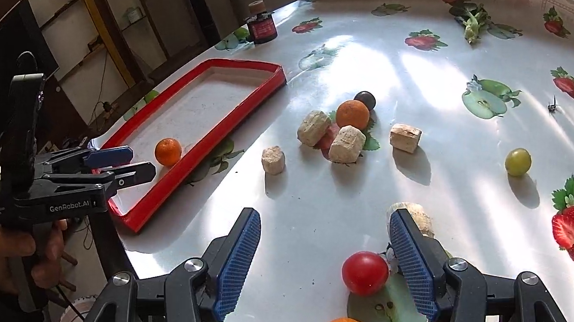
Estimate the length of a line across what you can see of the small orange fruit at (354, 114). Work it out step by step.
True size ~ 3.5 cm
Edges: (336, 112), (369, 117)
Apparent size = sqrt((369 - 336)**2 + (117 - 112)**2) = 33 px
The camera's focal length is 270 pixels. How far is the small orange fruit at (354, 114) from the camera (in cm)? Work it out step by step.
Distance = focal length * true size / apparent size = 270 * 3.5 / 33 = 28.6 cm
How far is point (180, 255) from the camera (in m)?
0.217
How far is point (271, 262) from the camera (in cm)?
20.2
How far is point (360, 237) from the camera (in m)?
0.205
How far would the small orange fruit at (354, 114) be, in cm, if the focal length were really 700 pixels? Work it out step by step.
Distance = focal length * true size / apparent size = 700 * 3.5 / 33 = 74.2 cm
